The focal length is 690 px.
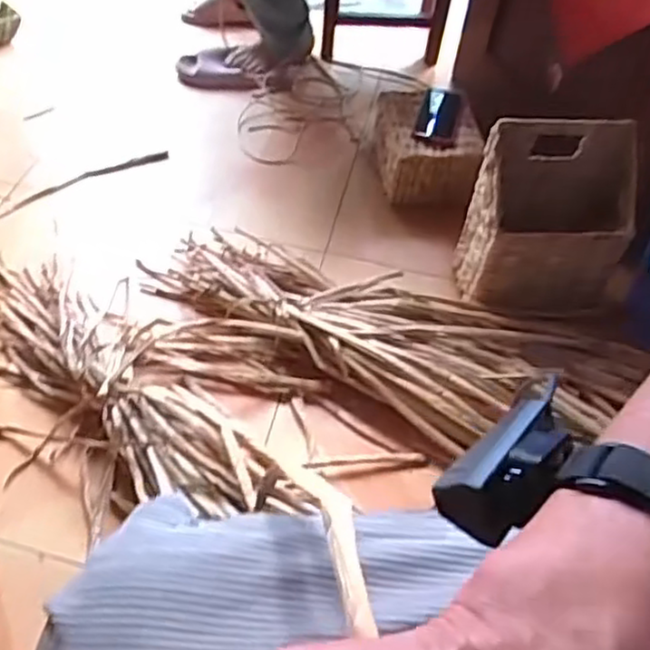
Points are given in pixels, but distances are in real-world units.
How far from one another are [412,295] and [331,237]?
0.706 feet

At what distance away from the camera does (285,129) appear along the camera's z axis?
4.678ft

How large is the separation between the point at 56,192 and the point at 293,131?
0.494 meters

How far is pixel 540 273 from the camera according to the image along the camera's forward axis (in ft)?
3.491

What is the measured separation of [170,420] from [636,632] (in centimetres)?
74.2

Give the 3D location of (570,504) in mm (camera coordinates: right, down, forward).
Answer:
(96, 69, 285)

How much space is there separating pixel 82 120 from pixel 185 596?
4.179 ft

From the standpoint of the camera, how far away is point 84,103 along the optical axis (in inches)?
57.08

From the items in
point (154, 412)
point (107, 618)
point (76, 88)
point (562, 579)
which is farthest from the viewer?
point (76, 88)

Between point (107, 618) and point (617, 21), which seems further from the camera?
point (617, 21)

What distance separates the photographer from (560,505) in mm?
286

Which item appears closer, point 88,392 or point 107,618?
point 107,618

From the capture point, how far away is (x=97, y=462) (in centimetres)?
89.3

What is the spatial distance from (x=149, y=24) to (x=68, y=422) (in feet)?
3.763

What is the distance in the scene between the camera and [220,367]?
3.347ft

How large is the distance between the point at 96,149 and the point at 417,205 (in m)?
0.650

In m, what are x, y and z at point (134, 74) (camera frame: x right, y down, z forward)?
(-0.447, -0.588, 1.550)

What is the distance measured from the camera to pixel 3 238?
1.150 metres

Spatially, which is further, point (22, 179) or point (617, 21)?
point (22, 179)

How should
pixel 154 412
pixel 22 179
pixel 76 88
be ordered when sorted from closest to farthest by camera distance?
pixel 154 412, pixel 22 179, pixel 76 88

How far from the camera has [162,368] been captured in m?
1.014

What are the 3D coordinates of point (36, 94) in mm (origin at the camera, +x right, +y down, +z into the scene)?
(-637, -509, 1455)

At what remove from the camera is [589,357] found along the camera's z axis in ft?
3.508
